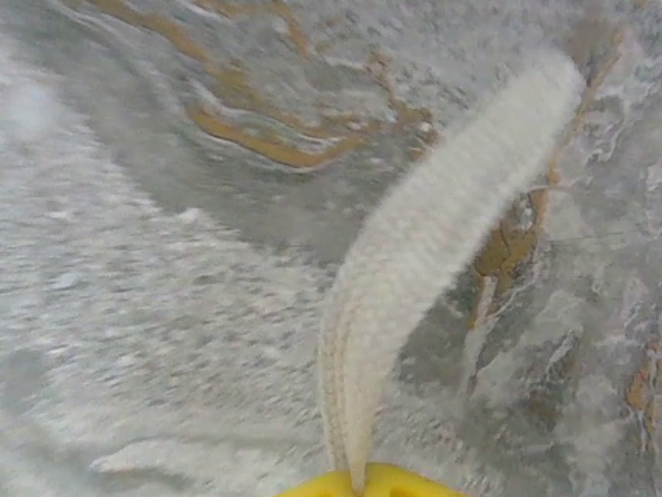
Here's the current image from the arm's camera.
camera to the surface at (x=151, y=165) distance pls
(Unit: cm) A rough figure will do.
12 centimeters, roughly.
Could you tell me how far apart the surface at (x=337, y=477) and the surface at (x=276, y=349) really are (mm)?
Just about 37 millimeters.
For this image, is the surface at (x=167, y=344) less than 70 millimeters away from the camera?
no
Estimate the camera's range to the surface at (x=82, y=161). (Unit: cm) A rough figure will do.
12 centimeters from the camera.
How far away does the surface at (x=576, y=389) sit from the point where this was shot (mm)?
Approximately 109 millimeters.
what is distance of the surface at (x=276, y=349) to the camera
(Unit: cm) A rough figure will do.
12 centimeters or so.
